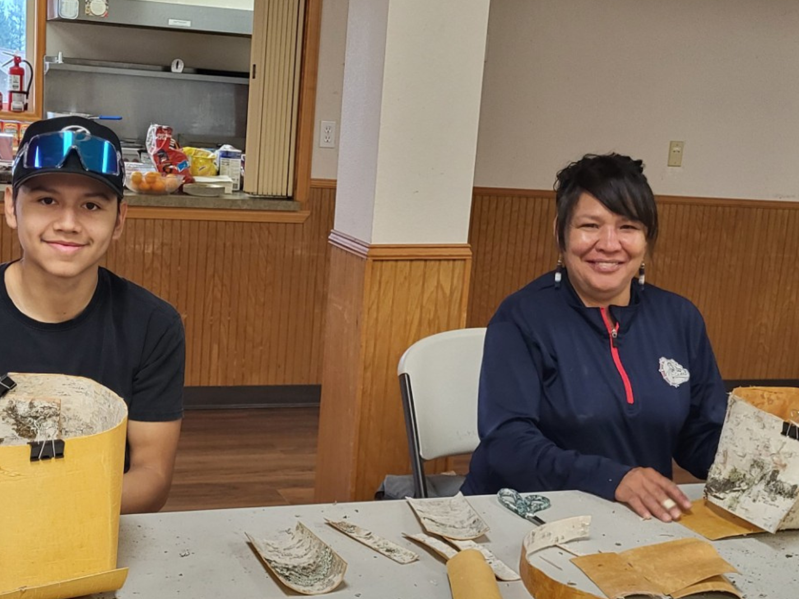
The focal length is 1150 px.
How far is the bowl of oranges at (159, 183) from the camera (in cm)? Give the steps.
Opposite edges: (127, 181), (182, 184)
Actual size: about 21.2 cm
Size in the image = sqrt((182 - 127)^2 + (184 - 181)^2) = 55 px
Depth = focal length * actual size / size in the image = 1150 * 21.2 / 55 = 443.3 cm
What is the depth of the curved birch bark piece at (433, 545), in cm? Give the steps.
Opposite edges: (404, 532), (449, 560)
Actual size: about 7.2 cm
Size in the image = sqrt((449 - 404)^2 + (560 - 532)^2) = 53 px
Depth = focal length * actual size / size in the image = 1150 * 7.2 / 53 = 156.2 cm
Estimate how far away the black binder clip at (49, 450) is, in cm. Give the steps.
Opposite edges: (30, 452), (64, 448)
Actual size: about 3.8 cm
Size in the image = sqrt((64 - 30)^2 + (452 - 448)^2) = 34 px
Depth = focal length * actual size / size in the image = 1150 * 3.8 / 34 = 128.5 cm
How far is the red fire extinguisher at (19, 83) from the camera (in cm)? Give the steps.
Opposite edges: (20, 56), (20, 111)
Actual size: about 33.9 cm
Size in the image = 111 - 56 = 55 px
Depth = focal length * actual size / size in the image = 1150 * 33.9 / 55 = 708.8 cm
